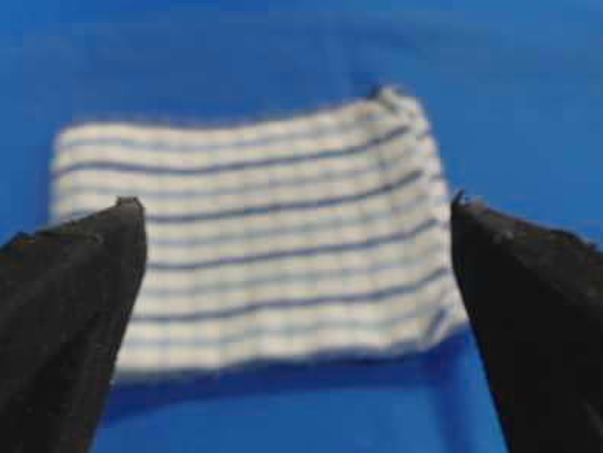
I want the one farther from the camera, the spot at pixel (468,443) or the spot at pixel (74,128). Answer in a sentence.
Of the spot at pixel (468,443) and the spot at pixel (74,128), the more remote from the camera is the spot at pixel (74,128).

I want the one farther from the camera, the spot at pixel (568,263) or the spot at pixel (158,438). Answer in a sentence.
Of the spot at pixel (568,263) and the spot at pixel (158,438), the more remote from the camera is the spot at pixel (158,438).

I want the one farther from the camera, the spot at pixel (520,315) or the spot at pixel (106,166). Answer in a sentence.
Of the spot at pixel (520,315) and the spot at pixel (106,166), the more remote from the camera is the spot at pixel (106,166).

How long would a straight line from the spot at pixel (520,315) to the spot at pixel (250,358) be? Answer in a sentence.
Going straight from the spot at pixel (520,315) to the spot at pixel (250,358) covers 10.9 inches.

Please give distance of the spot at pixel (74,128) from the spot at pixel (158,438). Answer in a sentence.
As the crow flies, the spot at pixel (74,128) to the spot at pixel (158,438) is 6.1 inches.

